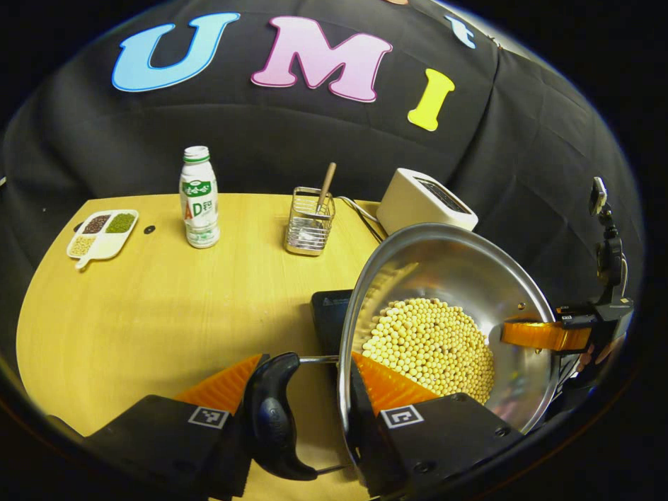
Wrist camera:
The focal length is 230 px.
farther from camera (the milk bottle seen at (199, 199) vs the wooden table seen at (147, 313)) = the milk bottle
measured depth of the steel pot seen at (458, 277) = 0.239 m
straight-line distance the steel pot seen at (458, 277) to the milk bottle seen at (199, 199) = 0.385 m
which nearer the cooktop seen at (330, 316) vs the point at (444, 155) = the cooktop seen at (330, 316)
